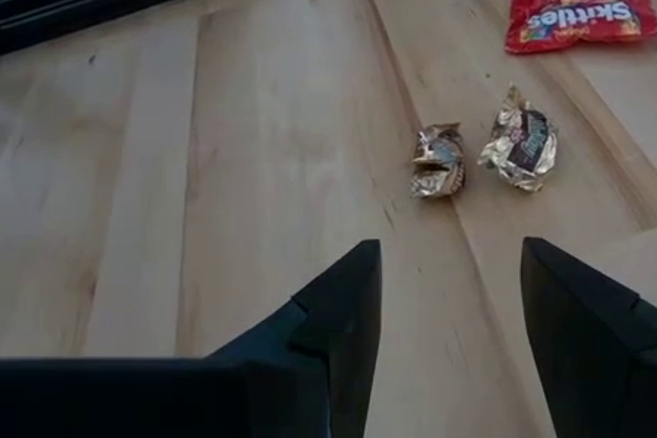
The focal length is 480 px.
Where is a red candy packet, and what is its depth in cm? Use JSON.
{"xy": [590, 6], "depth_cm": 27.7}
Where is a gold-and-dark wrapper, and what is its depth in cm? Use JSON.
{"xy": [518, 153], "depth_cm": 21.6}
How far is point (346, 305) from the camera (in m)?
0.073
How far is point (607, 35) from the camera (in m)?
0.264
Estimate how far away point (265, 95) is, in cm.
30.5
